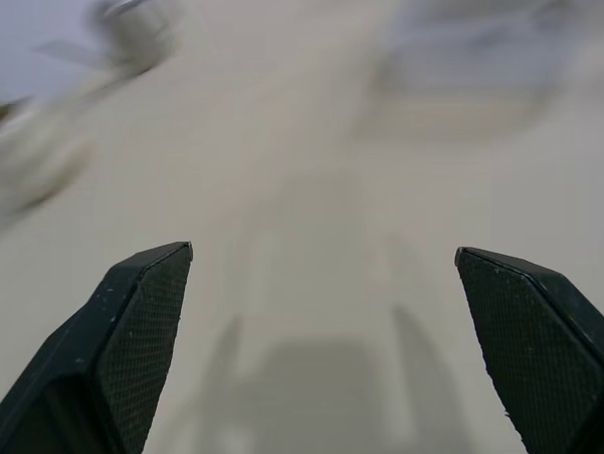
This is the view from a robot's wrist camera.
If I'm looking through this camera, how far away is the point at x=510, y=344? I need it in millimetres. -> Looks like 78 mm.
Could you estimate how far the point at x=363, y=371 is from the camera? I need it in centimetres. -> About 16.9 cm.
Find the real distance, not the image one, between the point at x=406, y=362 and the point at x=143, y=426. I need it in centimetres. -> Straight line: 11.9 cm.
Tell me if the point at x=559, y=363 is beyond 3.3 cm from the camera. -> yes
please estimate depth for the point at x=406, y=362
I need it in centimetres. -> Roughly 16.3 cm from the viewpoint.
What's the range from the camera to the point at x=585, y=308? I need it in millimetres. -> It's about 67 mm away.
